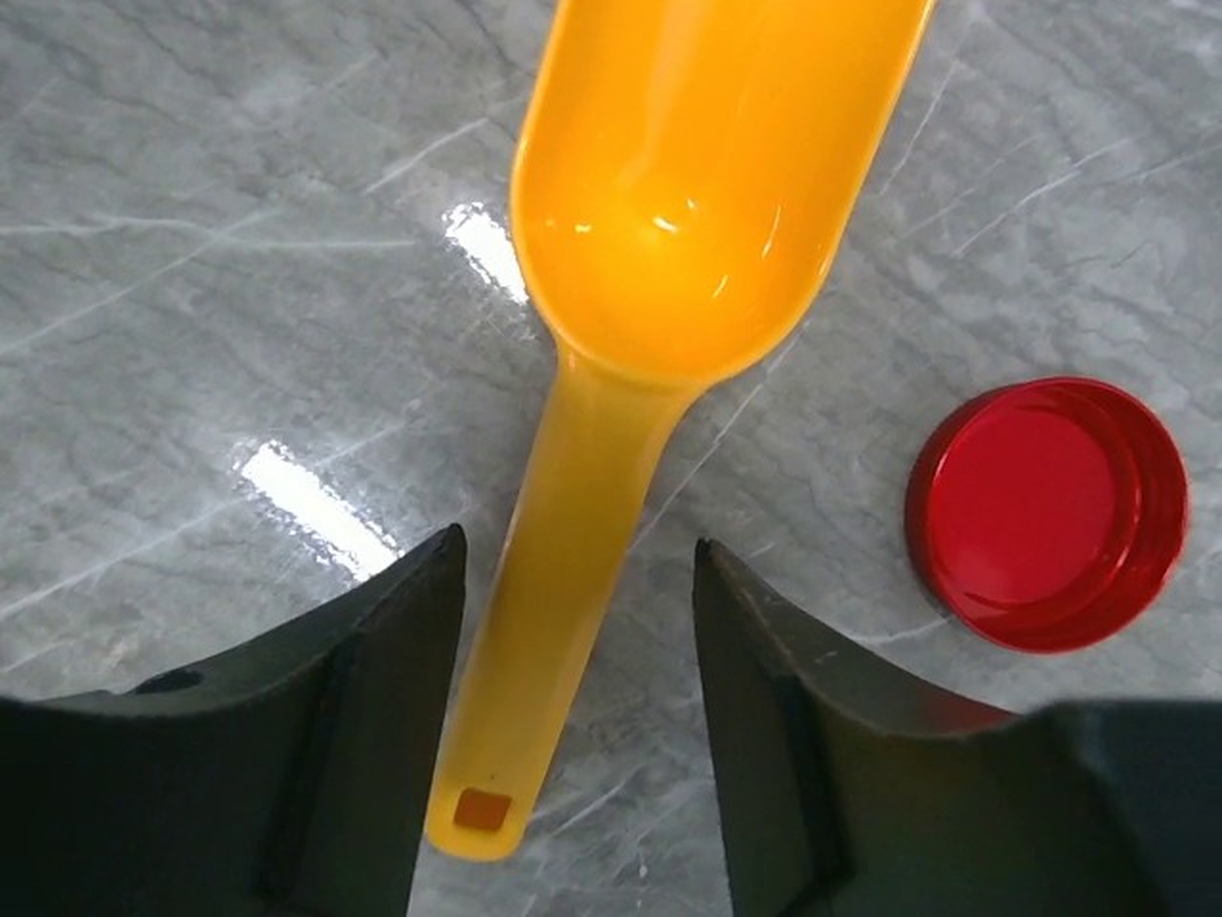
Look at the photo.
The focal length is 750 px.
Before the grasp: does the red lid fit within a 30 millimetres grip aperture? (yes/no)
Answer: no
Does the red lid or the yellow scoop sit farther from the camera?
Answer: the red lid
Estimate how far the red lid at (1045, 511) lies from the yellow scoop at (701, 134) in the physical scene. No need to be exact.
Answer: 128 millimetres
